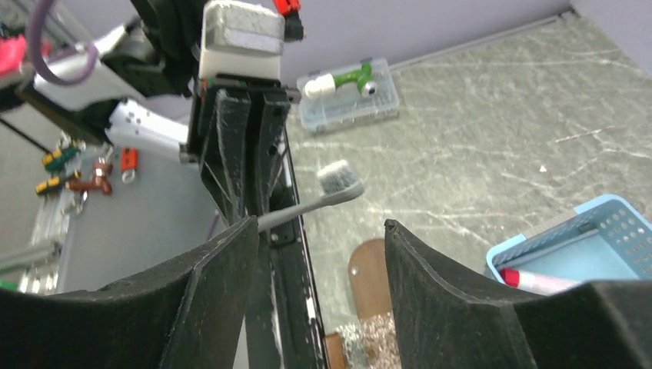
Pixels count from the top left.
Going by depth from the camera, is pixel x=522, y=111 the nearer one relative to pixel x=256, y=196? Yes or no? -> no
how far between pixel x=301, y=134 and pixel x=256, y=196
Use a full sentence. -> The vector from pixel x=301, y=134 to pixel x=256, y=196 has a length of 18.4 in.
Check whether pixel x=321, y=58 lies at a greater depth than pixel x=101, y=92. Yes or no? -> yes
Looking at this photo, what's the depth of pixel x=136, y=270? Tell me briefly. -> The photo places pixel x=136, y=270 at a depth of 24.8 in.
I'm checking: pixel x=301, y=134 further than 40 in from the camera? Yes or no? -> no
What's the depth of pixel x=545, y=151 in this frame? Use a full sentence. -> The estimated depth of pixel x=545, y=151 from the camera is 23.4 in.
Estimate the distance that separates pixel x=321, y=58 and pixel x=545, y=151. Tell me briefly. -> Pixel x=321, y=58 and pixel x=545, y=151 sit about 19.5 in from each other.
